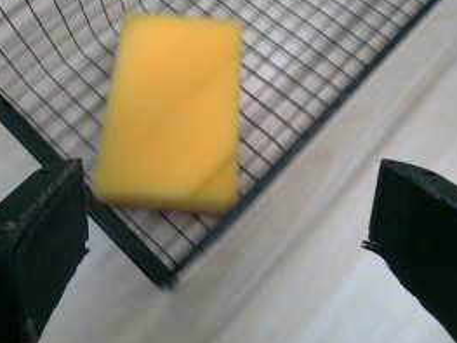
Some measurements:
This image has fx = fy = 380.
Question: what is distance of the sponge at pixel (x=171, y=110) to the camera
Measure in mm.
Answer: 194 mm.

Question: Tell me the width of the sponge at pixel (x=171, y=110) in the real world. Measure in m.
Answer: 0.069 m.

